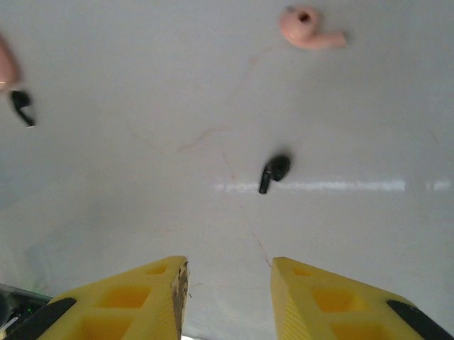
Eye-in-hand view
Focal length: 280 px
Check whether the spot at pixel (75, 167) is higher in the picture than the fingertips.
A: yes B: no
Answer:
A
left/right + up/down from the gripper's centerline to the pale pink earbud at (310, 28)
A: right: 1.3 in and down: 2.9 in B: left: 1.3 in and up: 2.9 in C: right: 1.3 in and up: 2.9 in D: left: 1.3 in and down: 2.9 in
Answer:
C
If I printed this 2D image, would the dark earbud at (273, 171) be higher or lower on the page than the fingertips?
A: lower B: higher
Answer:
B
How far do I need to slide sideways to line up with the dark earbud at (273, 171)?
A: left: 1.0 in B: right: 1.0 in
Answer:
B
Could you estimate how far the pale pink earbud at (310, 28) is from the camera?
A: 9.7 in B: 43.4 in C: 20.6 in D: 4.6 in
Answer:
D
